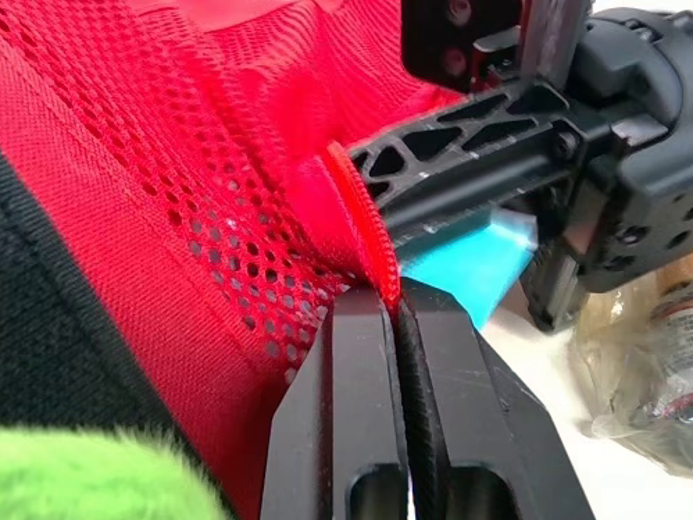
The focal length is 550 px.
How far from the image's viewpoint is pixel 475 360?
7.0cm

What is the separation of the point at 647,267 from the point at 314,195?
0.089m

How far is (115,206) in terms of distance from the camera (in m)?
0.092

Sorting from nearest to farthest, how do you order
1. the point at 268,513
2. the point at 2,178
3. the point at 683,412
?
the point at 268,513
the point at 2,178
the point at 683,412

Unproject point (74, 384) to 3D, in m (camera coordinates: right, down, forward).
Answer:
(-0.039, 0.018, 0.077)

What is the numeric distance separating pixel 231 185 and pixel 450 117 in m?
0.050

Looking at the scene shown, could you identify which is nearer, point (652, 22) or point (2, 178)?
point (2, 178)

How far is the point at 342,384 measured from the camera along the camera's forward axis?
6.6cm

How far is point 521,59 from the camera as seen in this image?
0.122 meters

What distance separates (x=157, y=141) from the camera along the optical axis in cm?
10.9

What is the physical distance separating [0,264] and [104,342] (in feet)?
0.058

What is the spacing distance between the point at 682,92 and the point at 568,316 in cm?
7.1

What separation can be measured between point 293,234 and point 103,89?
0.159 ft

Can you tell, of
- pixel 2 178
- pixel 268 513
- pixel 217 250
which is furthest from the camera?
pixel 217 250

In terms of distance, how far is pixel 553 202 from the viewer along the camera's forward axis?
0.128 m

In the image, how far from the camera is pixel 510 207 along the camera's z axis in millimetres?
127

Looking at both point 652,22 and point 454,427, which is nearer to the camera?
point 454,427

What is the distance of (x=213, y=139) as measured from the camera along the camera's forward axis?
0.389 feet

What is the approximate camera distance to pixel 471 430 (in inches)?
2.41

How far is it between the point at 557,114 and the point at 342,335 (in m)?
0.072

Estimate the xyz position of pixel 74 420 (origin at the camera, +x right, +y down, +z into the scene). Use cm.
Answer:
(-3.8, 2.3, 7.6)

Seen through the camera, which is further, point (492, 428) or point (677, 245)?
point (677, 245)

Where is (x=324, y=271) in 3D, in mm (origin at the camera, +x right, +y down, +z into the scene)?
(-5, 2, 110)
